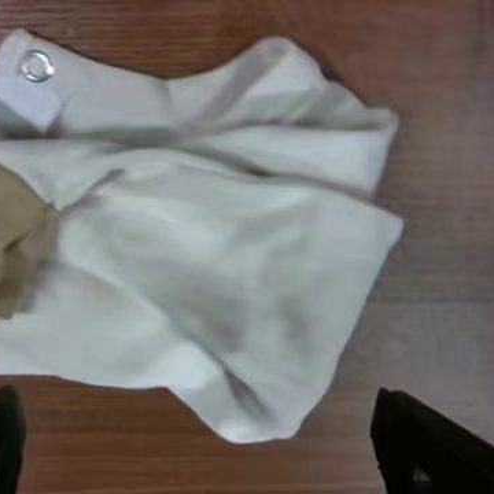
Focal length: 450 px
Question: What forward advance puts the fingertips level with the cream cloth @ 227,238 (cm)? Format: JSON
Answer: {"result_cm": 7.5}

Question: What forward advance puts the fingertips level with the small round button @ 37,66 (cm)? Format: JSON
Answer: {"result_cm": 8.2}

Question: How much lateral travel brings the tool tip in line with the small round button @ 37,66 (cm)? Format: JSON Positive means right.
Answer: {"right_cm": -5.6}

